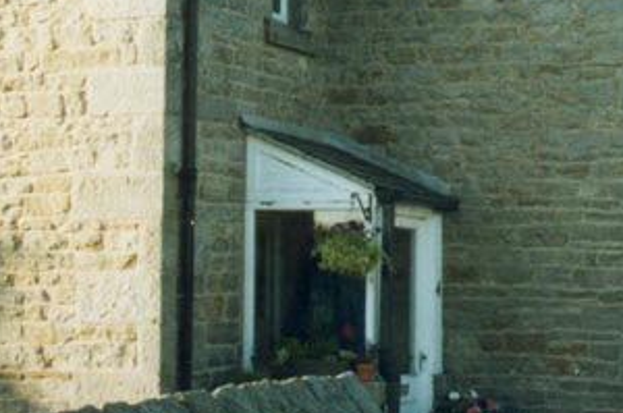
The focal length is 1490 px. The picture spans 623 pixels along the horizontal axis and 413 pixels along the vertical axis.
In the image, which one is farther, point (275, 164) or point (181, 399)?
point (275, 164)

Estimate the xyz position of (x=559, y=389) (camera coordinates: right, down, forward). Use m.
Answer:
(2.13, 1.56, 12.83)

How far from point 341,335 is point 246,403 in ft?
17.3

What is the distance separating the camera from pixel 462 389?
519 inches

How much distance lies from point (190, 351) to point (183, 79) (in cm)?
206

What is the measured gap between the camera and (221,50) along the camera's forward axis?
11.9 m

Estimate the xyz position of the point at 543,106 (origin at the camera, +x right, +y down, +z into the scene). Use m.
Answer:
(2.03, -0.87, 13.02)

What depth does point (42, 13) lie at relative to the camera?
38.7 feet

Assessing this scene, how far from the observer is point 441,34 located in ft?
44.3

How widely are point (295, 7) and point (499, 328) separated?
3.41 meters

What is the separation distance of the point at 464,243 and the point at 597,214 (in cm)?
124

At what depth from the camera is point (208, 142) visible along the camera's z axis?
38.3ft

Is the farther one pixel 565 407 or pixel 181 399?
pixel 565 407

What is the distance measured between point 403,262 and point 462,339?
900 mm

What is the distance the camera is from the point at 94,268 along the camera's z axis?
37.6 ft

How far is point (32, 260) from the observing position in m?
11.7

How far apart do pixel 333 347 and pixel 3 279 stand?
2.62 metres

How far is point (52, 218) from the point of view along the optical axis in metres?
11.7

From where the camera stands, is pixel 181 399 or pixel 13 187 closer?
pixel 181 399

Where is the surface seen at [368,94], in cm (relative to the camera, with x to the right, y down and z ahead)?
(53, -103, 1372)

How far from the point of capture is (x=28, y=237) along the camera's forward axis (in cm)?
1172
